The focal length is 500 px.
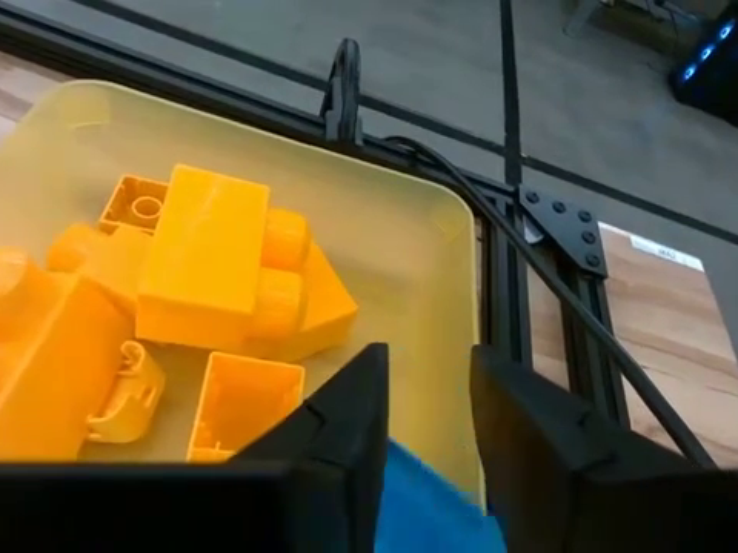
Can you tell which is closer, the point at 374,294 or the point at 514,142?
the point at 374,294

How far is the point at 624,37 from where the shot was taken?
124.58 inches

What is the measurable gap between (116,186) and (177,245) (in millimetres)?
94

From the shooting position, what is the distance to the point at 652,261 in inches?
14.45

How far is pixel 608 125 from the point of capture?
2.38m

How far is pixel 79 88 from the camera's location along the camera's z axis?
0.21 meters

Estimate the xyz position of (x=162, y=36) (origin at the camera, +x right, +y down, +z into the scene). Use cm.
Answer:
(-73.2, -85.3, 179.0)

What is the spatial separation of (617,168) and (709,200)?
492 mm

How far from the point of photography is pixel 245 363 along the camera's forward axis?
164 mm

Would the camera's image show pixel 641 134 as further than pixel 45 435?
Yes

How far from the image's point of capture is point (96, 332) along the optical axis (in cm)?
18.2

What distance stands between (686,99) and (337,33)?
6.889 ft

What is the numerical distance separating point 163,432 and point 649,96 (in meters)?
3.22

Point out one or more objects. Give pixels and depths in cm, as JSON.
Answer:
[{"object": "yellow bricks", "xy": [202, 261], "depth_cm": 17.8}, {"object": "yellow bin", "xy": [454, 231], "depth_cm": 24.6}]

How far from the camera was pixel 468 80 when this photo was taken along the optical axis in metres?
2.24

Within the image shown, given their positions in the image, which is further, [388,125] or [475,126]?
[475,126]

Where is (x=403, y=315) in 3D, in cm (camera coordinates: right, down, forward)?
(1.9, 2.1, 27.0)

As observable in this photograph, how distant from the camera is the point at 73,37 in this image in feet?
0.98
